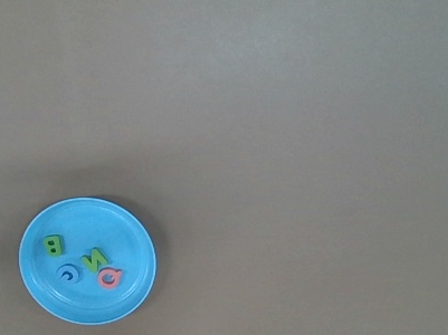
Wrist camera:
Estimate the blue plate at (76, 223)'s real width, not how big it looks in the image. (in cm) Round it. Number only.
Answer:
20
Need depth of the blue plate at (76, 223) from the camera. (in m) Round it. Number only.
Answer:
0.63
